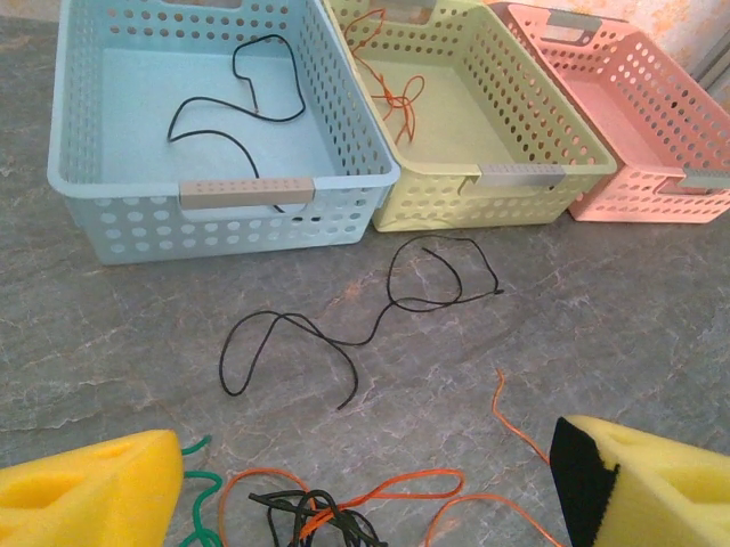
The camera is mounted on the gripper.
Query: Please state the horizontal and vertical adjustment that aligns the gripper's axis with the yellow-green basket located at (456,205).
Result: 2.9 in right / 1.5 in down
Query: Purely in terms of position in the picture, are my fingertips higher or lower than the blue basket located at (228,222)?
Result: Lower
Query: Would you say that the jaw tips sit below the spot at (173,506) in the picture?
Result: Nope
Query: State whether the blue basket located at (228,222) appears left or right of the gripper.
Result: left
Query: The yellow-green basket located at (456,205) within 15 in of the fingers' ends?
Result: Yep
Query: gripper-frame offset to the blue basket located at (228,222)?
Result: 3.6 in left / 1.0 in down / 8.3 in forward
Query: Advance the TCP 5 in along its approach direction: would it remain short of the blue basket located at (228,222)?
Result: Yep
